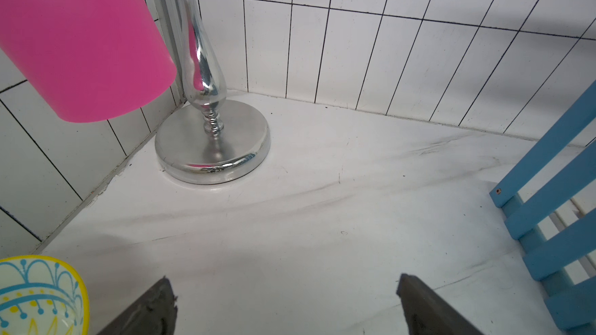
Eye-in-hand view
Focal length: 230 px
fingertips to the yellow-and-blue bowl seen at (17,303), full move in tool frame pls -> Travel 0.178 m to the left, 0.064 m down and 0.033 m forward.
